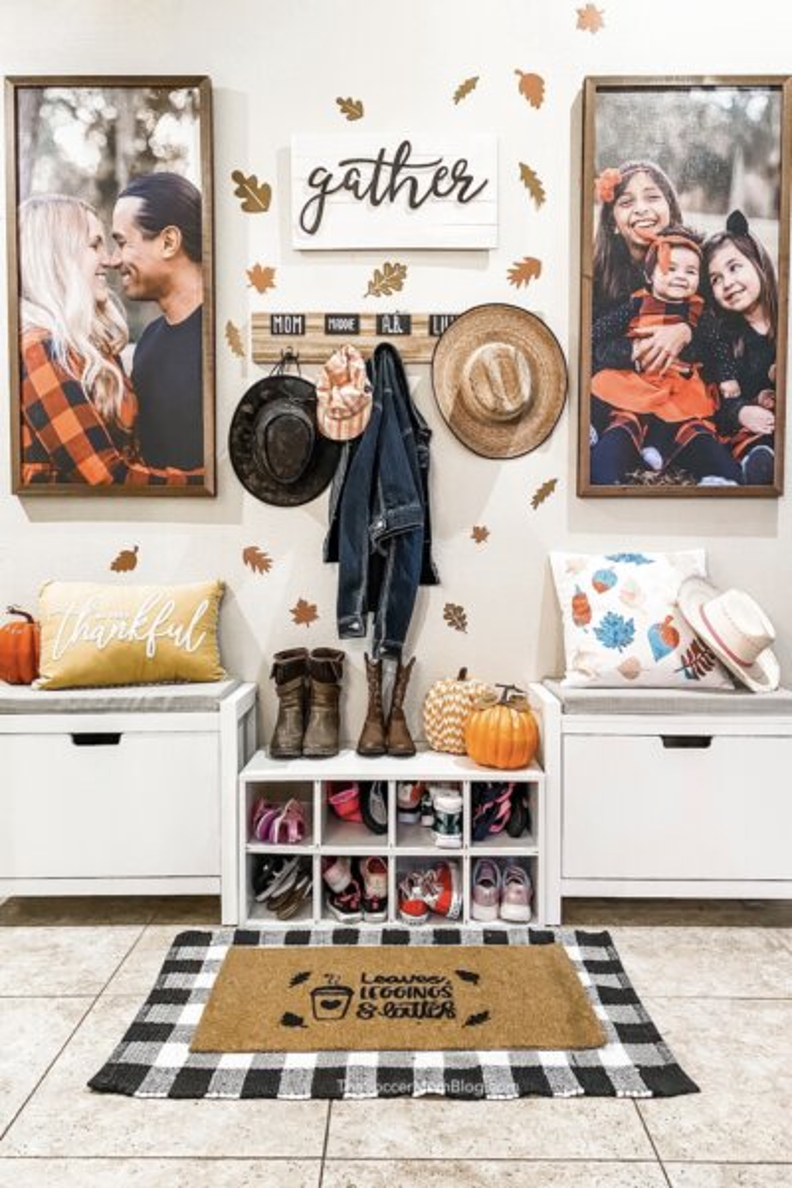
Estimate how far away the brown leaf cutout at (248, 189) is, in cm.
288.3
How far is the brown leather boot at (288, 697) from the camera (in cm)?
275.0
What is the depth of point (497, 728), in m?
2.58
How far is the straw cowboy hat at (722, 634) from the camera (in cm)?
266.0
